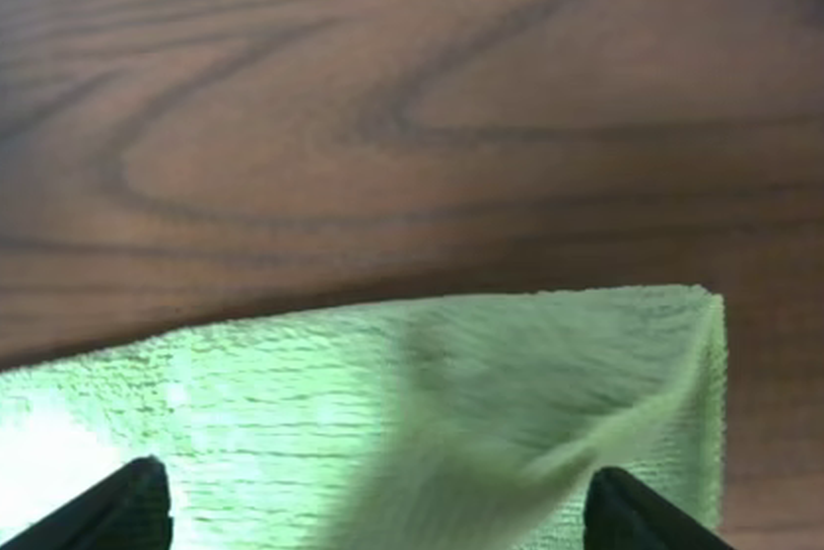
Ignoring sideways offset, the cloth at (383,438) is ahead of the fingertips along the gripper's pointing direction by 5.6 centimeters.
With respect to the gripper tips, the lateral displacement of the cloth is 0.2 centimeters to the right.
